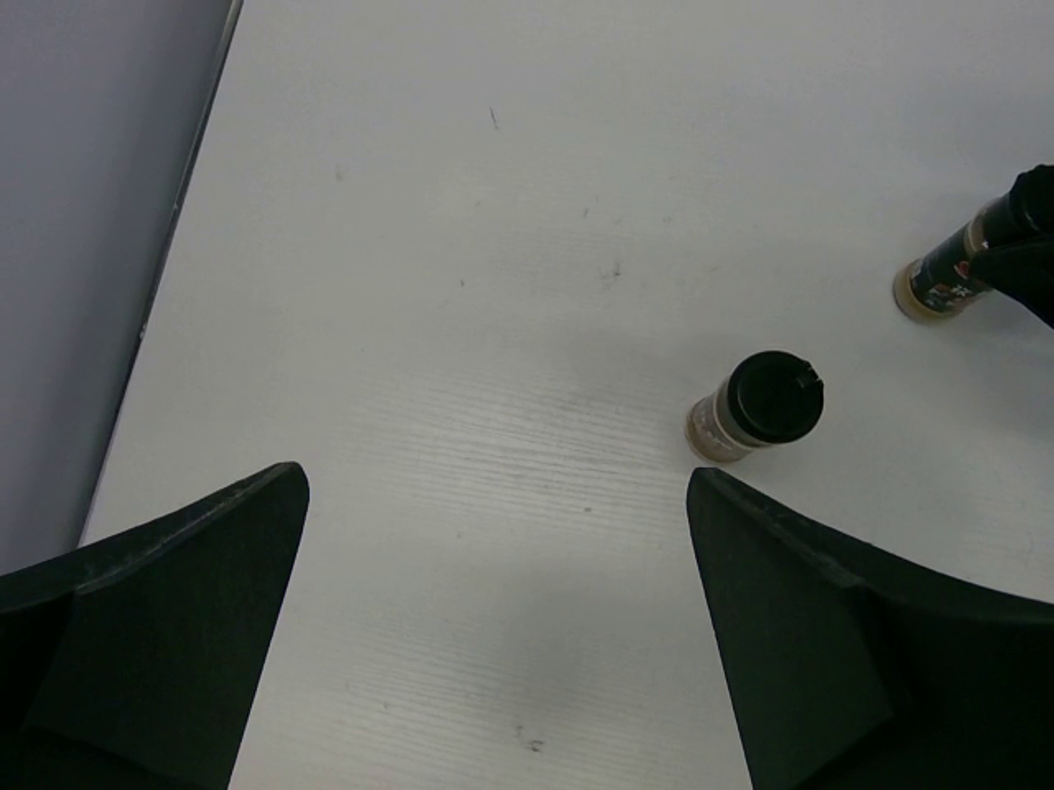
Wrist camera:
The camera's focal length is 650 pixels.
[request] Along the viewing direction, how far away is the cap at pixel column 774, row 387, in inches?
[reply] 10.7 in
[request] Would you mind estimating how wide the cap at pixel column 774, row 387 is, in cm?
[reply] 3.9 cm
